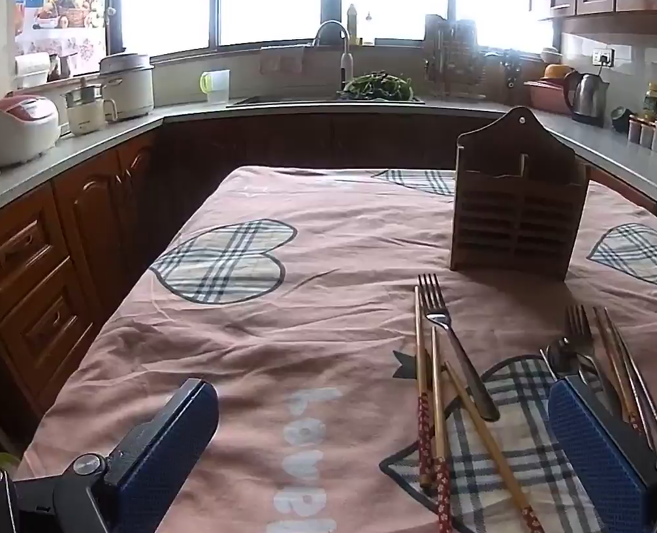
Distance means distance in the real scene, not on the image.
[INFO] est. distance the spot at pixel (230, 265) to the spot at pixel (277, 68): 69 inches
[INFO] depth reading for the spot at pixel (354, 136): 59 inches
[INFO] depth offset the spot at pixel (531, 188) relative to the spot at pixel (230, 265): -3 inches
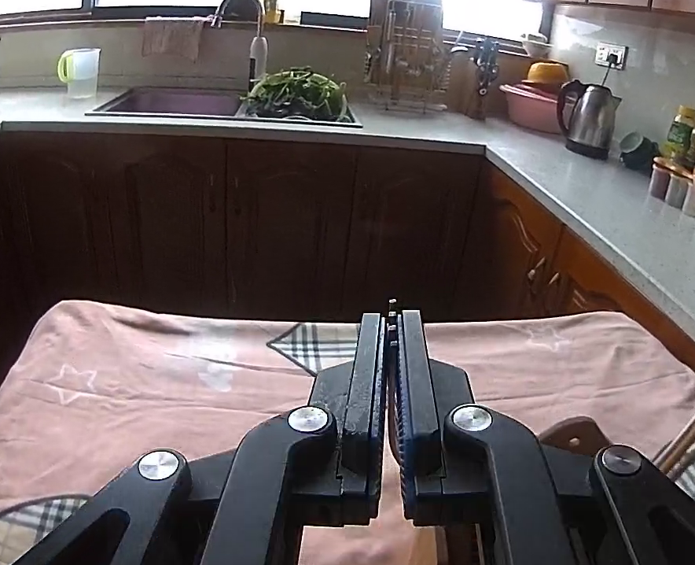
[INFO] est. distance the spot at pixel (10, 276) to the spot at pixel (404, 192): 49 inches
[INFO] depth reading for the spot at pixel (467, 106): 65 inches
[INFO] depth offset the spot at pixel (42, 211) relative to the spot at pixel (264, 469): 46 inches
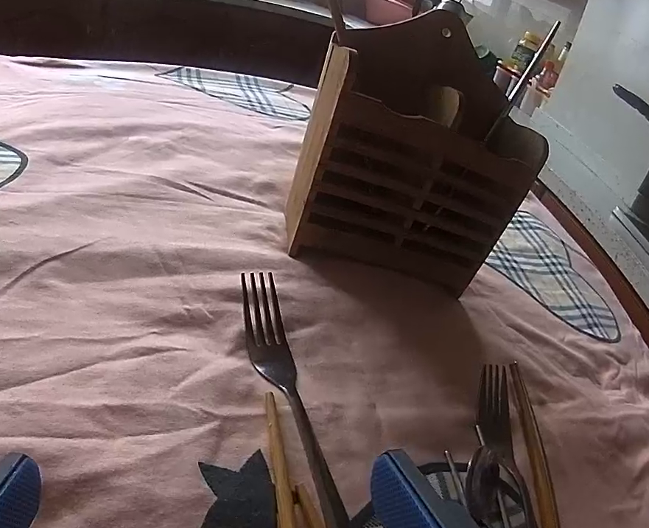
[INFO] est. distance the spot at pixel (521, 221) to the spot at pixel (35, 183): 20 inches
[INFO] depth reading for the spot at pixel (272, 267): 11 inches
